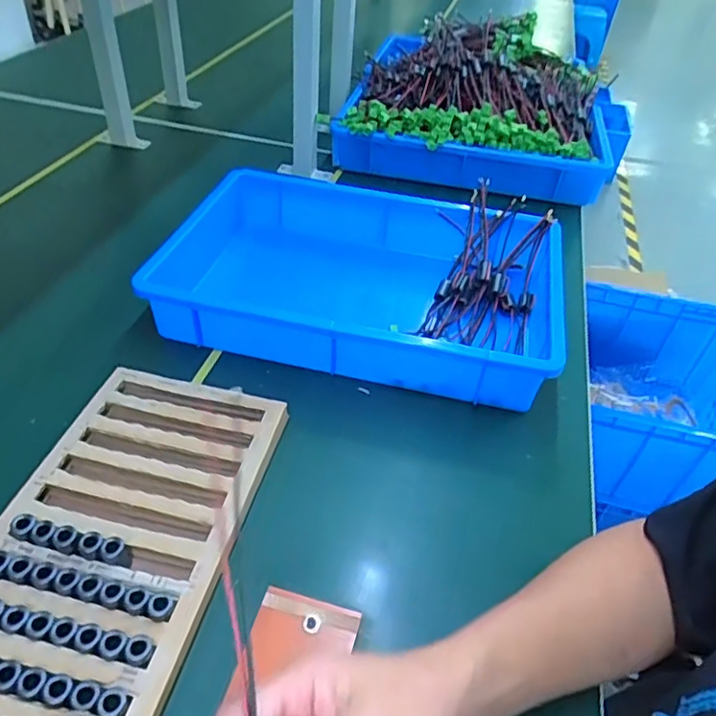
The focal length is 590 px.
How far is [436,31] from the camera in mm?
969

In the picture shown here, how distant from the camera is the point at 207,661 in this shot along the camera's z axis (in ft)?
1.342

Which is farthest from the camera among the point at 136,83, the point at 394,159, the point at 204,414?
the point at 136,83

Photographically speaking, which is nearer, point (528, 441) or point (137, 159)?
point (528, 441)

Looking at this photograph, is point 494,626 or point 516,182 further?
point 516,182

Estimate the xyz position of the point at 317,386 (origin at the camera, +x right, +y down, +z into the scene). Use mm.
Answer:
(-42, 29, 615)

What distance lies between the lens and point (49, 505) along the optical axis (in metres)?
0.458

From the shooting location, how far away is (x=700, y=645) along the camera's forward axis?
38.4cm

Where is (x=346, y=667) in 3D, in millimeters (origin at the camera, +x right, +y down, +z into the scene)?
(-6, 159, 305)

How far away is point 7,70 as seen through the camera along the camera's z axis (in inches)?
41.16

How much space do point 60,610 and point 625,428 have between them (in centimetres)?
90.1

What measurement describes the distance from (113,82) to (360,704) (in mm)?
883

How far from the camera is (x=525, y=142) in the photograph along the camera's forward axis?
881mm

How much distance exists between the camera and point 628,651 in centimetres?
38.1

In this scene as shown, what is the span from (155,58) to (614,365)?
1.115 metres

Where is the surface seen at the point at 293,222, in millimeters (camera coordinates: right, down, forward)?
(-84, -176, 769)

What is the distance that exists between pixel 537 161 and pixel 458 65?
7.25 inches

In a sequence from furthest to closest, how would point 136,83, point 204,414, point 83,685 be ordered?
point 136,83
point 204,414
point 83,685

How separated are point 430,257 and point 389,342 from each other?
0.260 m

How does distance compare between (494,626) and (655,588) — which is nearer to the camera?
(494,626)

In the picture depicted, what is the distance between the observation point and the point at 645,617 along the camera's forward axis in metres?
0.383

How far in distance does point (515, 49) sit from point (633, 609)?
872 mm

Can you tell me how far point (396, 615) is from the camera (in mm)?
449
